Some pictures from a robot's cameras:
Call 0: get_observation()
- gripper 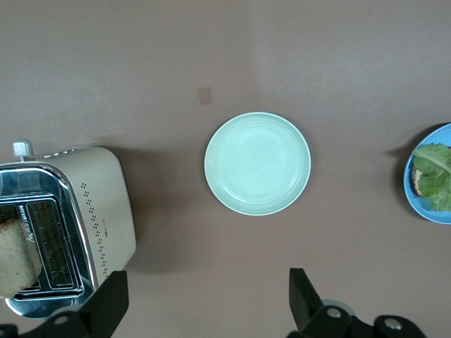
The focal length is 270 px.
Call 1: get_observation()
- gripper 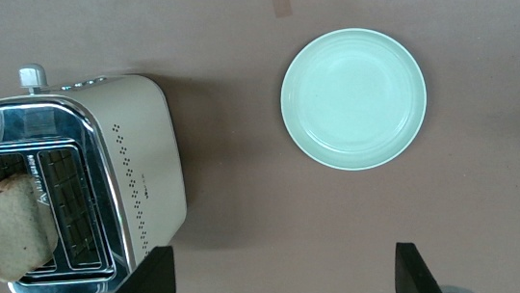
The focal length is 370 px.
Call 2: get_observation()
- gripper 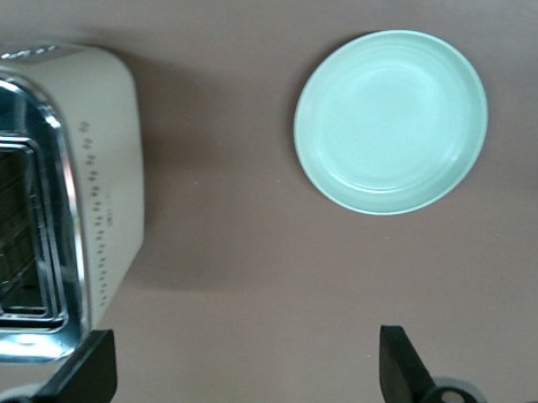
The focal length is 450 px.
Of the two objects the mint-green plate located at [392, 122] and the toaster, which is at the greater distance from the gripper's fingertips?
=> The mint-green plate.
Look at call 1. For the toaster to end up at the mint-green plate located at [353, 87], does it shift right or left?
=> Right.
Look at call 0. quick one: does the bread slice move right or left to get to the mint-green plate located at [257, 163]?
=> Right.
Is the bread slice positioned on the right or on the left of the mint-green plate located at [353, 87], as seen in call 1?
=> Left.
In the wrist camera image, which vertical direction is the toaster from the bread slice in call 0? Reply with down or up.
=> Up.
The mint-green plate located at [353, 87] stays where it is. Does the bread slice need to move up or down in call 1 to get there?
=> Up.
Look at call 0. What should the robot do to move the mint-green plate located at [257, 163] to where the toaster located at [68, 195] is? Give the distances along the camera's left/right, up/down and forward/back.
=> Left 11.0 in; down 1.9 in; back 6.0 in.
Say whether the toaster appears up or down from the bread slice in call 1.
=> Up.
